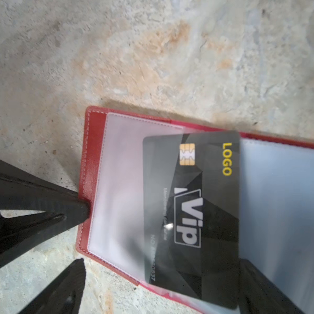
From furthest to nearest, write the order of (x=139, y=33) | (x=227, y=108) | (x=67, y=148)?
1. (x=67, y=148)
2. (x=139, y=33)
3. (x=227, y=108)

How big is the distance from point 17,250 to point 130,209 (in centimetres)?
7.6

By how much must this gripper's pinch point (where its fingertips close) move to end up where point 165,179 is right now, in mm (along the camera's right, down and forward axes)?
(5, -45, 6)

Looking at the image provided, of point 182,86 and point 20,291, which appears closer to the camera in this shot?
point 182,86

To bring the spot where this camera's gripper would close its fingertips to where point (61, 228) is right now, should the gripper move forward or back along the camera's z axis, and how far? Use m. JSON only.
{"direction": "forward", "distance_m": 0.028}

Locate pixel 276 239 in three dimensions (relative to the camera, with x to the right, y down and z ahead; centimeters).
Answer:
(5.9, 3.8, 8.4)

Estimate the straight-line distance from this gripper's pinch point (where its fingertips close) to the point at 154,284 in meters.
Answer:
0.018

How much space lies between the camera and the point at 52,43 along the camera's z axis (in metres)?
0.153

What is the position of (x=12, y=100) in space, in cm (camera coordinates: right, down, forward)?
(-13.5, -4.9, 17.1)

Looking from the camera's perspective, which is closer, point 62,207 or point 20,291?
point 62,207

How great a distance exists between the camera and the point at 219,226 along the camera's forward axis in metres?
0.084

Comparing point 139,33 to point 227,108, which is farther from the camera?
point 139,33

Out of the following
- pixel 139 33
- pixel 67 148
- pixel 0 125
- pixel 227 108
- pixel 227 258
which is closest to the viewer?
pixel 227 258

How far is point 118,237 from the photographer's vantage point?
0.115m

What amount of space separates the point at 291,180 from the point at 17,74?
8.81 inches

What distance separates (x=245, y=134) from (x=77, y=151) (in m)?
0.121

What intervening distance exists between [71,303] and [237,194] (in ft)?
0.294

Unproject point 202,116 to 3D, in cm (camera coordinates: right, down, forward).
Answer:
(2.7, -2.2, 10.8)

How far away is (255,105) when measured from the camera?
0.322 ft

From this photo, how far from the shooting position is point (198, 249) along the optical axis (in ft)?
0.289

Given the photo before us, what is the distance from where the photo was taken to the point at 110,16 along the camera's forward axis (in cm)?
13.3

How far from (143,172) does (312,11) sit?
11.4 cm

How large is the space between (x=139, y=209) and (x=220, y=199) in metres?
0.049

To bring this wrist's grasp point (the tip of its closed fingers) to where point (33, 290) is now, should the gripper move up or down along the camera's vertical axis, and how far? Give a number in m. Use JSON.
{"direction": "down", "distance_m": 0.060}

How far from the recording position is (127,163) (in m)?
0.111

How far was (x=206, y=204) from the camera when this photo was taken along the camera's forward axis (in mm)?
87

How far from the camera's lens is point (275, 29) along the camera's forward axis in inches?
3.79
